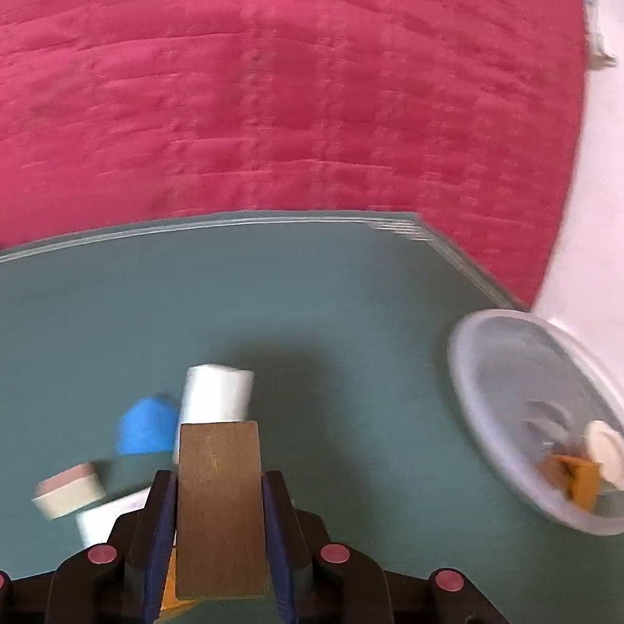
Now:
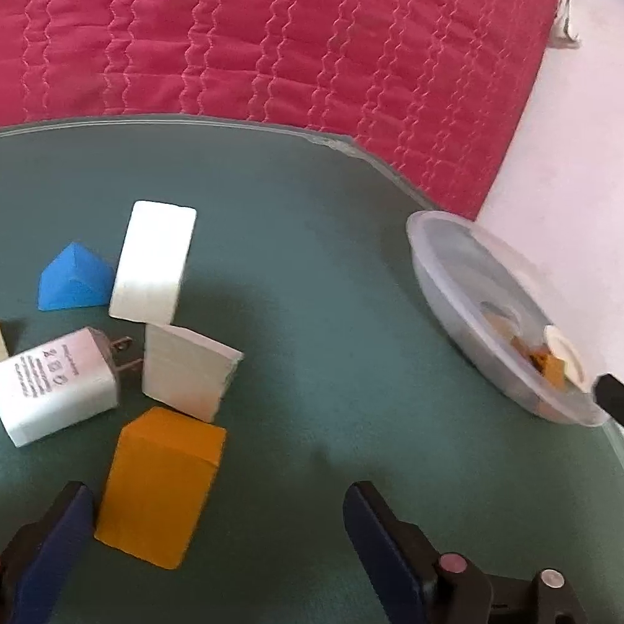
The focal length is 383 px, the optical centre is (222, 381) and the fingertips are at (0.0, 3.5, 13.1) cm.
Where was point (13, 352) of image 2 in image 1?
[103, 489]
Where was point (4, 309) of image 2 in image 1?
[93, 448]
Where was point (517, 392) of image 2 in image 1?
[543, 511]
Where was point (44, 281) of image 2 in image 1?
[124, 427]
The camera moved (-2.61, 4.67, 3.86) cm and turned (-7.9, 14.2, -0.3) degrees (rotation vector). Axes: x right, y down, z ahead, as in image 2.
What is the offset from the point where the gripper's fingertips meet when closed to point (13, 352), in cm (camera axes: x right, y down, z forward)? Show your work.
Match in image 1: (103, 489)
Lens distortion: too large to triangulate
Depth ≈ 15.3 cm
Right of the camera ≈ -9.3 cm
Down from the camera ≈ -1.3 cm
Offset = (right, down, depth) - fingertips = (-9.3, -1.3, 15.3) - (0.0, 3.5, 13.1) = (-9.3, -4.8, 2.2) cm
Between the fingers? no
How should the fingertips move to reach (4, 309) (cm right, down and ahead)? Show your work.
Match in image 1: (93, 448)
Lens distortion: too large to triangulate
Depth ≈ 16.6 cm
Right of the camera ≈ -10.8 cm
Down from the camera ≈ -3.6 cm
Offset = (right, down, depth) - fingertips = (-10.8, -3.6, 16.6) - (0.0, 3.5, 13.1) = (-10.8, -7.1, 3.5) cm
Between the fingers? no
